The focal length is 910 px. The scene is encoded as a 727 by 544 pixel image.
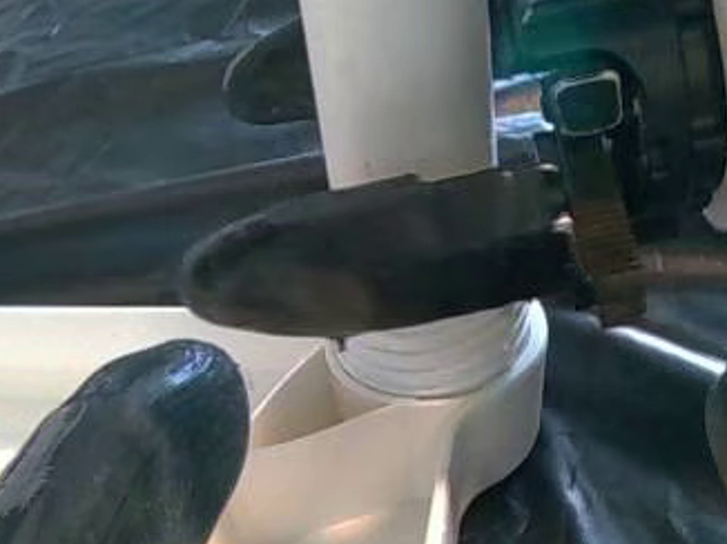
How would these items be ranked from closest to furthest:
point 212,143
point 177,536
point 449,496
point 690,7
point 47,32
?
point 177,536 → point 690,7 → point 449,496 → point 212,143 → point 47,32

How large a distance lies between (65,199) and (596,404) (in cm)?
21.4

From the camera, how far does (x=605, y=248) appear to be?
0.159m

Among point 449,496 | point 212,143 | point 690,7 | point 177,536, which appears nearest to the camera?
point 177,536

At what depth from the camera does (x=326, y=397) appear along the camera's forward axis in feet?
0.717

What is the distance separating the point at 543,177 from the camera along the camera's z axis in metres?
0.165

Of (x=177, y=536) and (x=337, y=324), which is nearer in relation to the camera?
(x=177, y=536)

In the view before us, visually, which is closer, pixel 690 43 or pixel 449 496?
pixel 690 43

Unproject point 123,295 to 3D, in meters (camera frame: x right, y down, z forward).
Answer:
(-0.077, 0.008, 0.299)

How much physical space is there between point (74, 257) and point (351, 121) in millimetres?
170

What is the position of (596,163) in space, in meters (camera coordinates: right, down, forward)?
(0.041, -0.019, 0.160)

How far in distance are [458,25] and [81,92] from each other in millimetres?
290

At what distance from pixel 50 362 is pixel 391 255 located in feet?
0.383

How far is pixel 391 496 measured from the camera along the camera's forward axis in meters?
0.207

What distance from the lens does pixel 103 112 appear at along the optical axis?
399 millimetres

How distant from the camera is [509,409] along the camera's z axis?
21.4cm

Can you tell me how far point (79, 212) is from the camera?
33.8cm

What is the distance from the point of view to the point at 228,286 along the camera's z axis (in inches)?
6.72

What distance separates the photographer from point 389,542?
20.1cm

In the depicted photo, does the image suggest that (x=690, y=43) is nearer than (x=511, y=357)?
Yes

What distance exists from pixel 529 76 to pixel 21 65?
34.4 cm

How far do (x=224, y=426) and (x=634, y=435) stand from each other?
16.2 centimetres

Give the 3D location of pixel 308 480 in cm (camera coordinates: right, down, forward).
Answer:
(-1.2, 4.7, 20.3)
